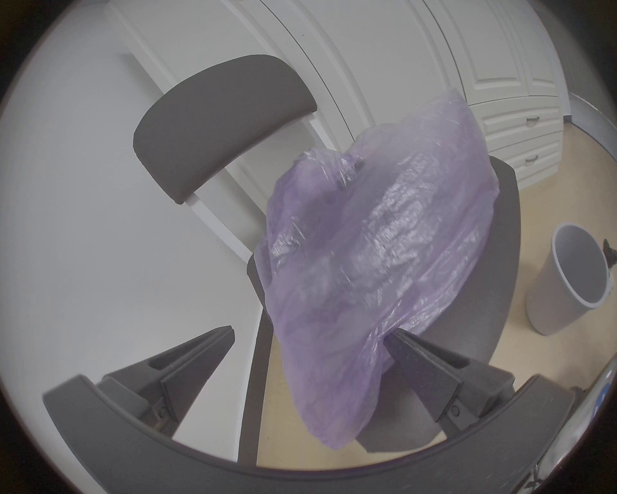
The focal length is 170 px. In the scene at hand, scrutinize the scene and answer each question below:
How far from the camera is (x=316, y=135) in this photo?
1.226 ft

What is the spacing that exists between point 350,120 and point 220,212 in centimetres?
59.3

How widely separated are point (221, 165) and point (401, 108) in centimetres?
48.6

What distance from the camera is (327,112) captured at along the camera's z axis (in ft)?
1.219

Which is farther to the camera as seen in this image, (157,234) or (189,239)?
(189,239)

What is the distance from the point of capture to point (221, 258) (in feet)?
2.055

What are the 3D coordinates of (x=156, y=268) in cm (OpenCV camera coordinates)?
(-45.8, 6.3, 38.8)

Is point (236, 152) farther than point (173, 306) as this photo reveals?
No

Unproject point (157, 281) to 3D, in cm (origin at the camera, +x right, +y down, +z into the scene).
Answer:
(-44.6, 9.9, 38.2)

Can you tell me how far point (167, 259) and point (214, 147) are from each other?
400mm

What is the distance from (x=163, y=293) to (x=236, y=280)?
0.995 feet

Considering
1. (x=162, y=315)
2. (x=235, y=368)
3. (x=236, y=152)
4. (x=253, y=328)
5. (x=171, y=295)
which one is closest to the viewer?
(x=236, y=152)

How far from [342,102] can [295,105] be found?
0.144m

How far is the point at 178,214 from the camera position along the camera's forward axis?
509mm

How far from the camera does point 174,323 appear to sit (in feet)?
1.248

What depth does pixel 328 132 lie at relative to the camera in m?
0.412

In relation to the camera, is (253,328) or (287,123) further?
(253,328)

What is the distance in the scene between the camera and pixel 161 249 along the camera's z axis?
421mm

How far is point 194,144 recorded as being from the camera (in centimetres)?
22.7

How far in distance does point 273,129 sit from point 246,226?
0.540m

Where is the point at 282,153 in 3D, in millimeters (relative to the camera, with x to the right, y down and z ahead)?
(-77, -279, 452)

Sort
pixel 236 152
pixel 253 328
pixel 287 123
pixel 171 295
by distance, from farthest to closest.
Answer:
pixel 253 328 > pixel 171 295 > pixel 287 123 > pixel 236 152

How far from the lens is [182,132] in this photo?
20.9 cm
